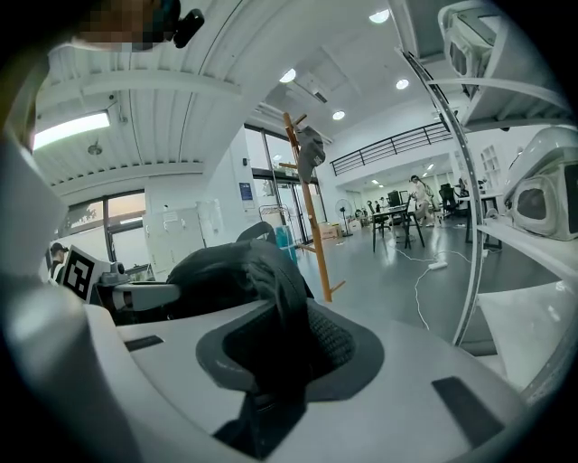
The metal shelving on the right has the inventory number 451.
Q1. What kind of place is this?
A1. A large indoor office or workshop

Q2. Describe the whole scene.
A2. A wide, round view shows a bright indoor space with white walls, a high ceiling and a smooth grey floor. A dark bag or piece of fabric is close to the camera, with a wooden coat stand behind it and metal shelving on the right. Farther back there are tables, chairs and a person, with a railing above them.

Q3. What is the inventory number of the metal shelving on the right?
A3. 451

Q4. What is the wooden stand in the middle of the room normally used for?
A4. It is normally used for hanging up coats, hats and bags.

Q5. Range to the rack at (312, 217)?
A5. ~58 centimeters

